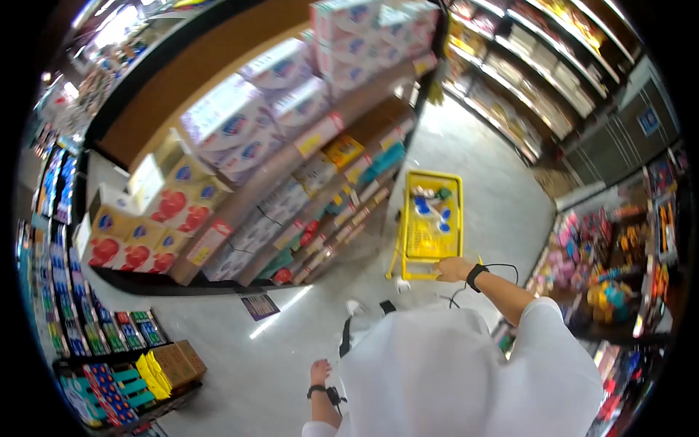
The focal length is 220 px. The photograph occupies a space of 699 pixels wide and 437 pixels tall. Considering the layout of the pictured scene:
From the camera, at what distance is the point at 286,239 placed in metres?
0.566

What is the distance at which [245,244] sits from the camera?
436mm

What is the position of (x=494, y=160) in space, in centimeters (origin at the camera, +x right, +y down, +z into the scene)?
(118.2, -50.8, 155.8)

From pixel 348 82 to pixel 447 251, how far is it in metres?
0.975

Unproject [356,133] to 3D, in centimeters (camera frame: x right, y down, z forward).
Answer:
(1.0, -24.5, 59.5)

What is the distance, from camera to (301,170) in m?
0.521

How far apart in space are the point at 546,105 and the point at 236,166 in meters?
2.014

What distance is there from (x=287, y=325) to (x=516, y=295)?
1350mm

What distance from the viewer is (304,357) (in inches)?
44.86

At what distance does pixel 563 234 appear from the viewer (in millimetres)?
1244

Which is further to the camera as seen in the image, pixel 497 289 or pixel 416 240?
pixel 416 240

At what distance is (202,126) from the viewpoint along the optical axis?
0.196 metres

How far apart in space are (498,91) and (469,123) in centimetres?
49.6

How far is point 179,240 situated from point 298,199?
0.287m

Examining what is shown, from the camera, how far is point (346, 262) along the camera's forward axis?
1399 mm

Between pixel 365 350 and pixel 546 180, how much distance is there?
2284mm

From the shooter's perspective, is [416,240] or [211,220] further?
[416,240]

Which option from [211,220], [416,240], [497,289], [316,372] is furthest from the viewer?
[416,240]

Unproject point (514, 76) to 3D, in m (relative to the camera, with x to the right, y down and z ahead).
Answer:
(1.245, -1.114, 1.103)

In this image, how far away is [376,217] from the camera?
1.464 m

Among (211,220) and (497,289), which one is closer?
(211,220)

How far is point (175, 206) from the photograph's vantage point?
0.711 feet

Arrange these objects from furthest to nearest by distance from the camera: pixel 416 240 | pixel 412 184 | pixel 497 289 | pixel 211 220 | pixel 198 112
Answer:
1. pixel 416 240
2. pixel 412 184
3. pixel 497 289
4. pixel 211 220
5. pixel 198 112
